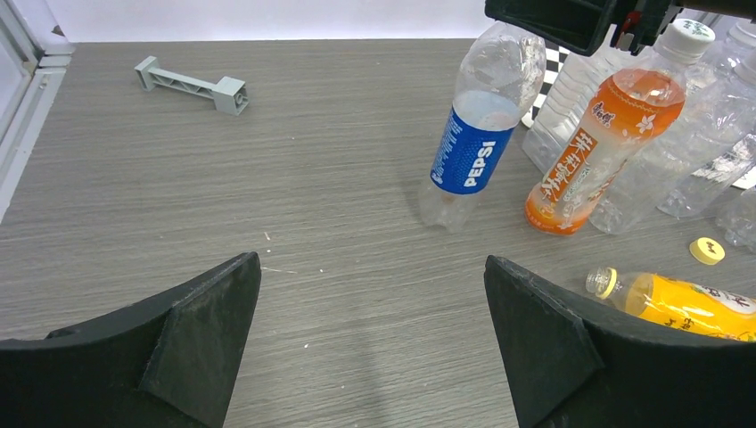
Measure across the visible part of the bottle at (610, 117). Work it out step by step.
Real size ≈ 5.4 cm
Edge pixels: (591, 101), (642, 145)
Size in pixels = √((642 − 591)² + (145 − 101)²) = 67 px
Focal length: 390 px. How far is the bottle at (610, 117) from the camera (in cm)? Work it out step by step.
Depth = focal length × real size ÷ size in pixels = 390 × 5.4 ÷ 67 = 31.4 cm
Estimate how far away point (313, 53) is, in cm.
58.8
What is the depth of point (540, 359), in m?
0.099
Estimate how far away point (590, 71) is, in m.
0.383
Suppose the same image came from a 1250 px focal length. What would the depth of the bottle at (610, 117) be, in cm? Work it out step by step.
Depth = focal length × real size ÷ size in pixels = 1250 × 5.4 ÷ 67 = 100.7 cm
